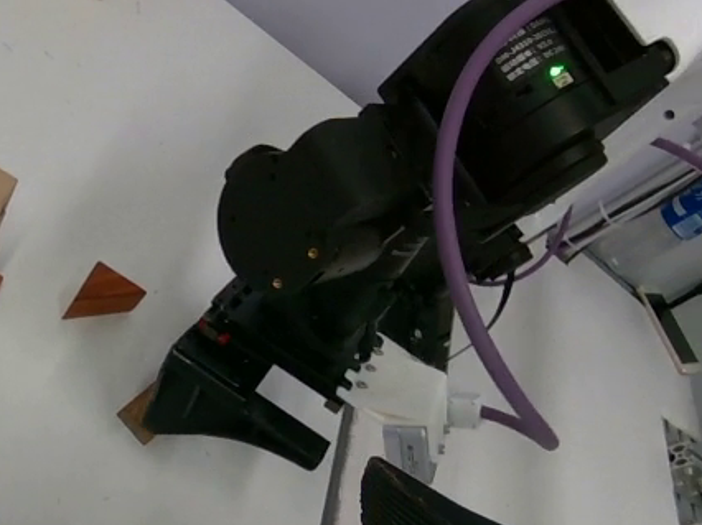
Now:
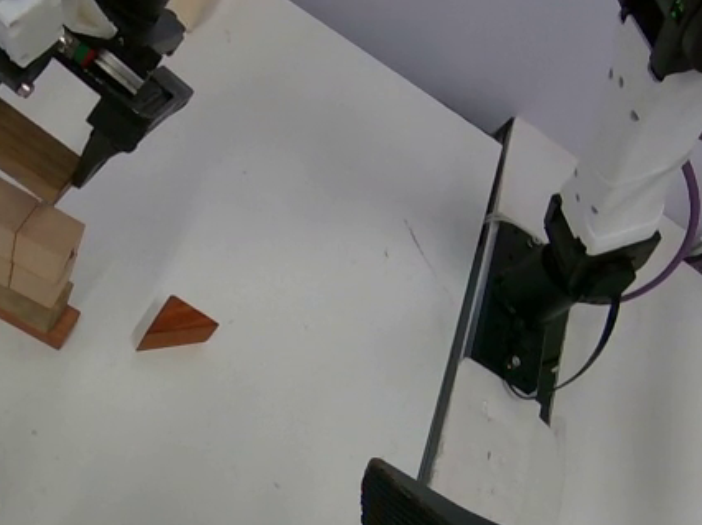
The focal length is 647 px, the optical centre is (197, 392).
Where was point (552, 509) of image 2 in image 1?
[452, 470]
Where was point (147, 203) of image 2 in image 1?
[66, 167]
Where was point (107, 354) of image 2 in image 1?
[33, 322]
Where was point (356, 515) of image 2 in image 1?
[283, 481]
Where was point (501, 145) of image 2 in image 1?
hidden
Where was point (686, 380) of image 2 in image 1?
[553, 354]
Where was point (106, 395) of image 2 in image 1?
[33, 364]
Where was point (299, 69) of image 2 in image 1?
[210, 44]
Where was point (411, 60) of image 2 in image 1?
[313, 45]
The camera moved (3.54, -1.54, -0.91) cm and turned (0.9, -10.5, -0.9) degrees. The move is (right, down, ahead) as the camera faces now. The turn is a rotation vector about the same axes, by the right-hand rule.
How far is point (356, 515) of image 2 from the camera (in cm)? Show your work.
Match in image 1: (283, 481)
Lens distortion: small
With the camera's turn undone = (283, 481) rotated by (-0.9, 10.5, 0.9) degrees = (407, 498)
Shift in x = 407 - 356 = 51 px
Pixels from centre = 407 - 197 = 210 px
Depth = (focal length · move right - pixels from centre · move ahead) / shift = (647 · 3.54 - 210 · (-0.91)) / 51 = (2290.38 - (-191.1)) / 51 = 2481.48 / 51 = 48.7 cm
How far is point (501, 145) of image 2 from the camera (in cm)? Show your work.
Match in image 1: hidden, so can't triangulate
Depth by eye ≈ 76.3 cm
